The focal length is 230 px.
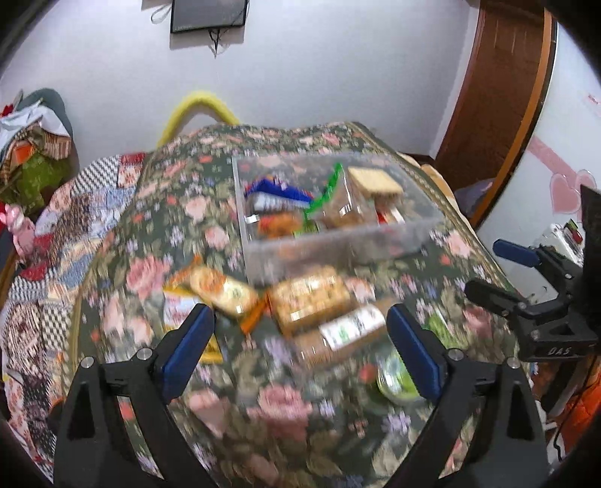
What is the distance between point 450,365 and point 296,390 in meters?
0.157

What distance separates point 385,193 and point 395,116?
68.29 inches

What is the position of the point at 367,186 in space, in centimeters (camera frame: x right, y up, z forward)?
(8.7, 7.4, 28.8)

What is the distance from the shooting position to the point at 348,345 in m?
0.184

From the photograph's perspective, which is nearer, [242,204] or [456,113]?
[242,204]

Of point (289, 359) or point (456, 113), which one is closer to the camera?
point (289, 359)

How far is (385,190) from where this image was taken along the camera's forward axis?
295mm

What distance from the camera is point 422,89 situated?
1.419m

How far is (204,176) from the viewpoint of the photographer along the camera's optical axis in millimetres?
369

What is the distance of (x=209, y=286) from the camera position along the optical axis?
8.67 inches

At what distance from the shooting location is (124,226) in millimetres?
290

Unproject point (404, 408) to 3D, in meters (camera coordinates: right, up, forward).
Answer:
(0.097, -0.156, 0.160)

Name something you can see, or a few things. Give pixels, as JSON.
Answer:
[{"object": "clear bin", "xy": [338, 240]}]

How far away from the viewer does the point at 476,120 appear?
1352 mm

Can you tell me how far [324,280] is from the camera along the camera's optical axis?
0.735 feet

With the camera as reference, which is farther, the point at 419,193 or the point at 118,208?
the point at 118,208

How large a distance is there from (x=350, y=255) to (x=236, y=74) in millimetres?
1304

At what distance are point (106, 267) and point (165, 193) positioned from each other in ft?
0.507
